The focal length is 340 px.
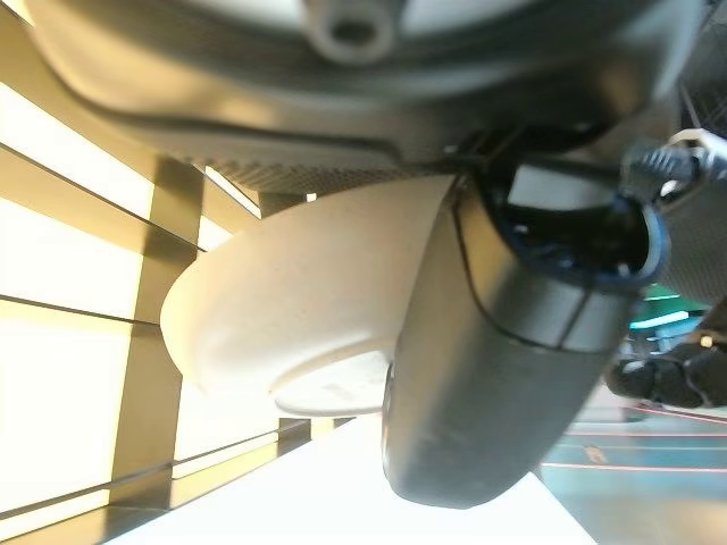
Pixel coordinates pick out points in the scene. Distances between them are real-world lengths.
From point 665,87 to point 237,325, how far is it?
103 mm

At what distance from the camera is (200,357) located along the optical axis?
106 millimetres

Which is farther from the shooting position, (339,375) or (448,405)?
(339,375)

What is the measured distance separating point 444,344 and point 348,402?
89 millimetres

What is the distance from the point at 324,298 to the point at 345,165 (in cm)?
3.7

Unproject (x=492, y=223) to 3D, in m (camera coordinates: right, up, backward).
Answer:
(0.017, 0.010, -0.053)

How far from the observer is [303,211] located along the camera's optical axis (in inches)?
3.38

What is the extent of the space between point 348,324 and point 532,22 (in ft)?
0.234

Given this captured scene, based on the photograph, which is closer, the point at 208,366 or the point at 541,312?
the point at 541,312

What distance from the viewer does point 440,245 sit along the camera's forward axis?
6.4cm

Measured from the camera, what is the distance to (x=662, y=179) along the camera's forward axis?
200mm

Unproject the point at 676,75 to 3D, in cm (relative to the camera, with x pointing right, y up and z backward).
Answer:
(4.1, 3.0, -4.7)

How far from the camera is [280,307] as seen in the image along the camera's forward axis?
94mm

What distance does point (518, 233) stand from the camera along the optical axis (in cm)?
5.4

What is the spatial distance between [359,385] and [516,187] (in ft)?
0.286

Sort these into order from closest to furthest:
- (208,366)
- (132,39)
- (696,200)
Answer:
1. (132,39)
2. (208,366)
3. (696,200)

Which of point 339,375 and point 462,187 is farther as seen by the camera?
point 339,375

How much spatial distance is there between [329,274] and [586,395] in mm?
63

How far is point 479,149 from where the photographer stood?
0.058 m

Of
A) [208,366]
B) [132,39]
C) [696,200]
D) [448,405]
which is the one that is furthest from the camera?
[696,200]

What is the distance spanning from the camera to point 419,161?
6.4cm

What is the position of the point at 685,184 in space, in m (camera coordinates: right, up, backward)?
(0.178, 0.060, -0.200)

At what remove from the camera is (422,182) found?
0.232 ft
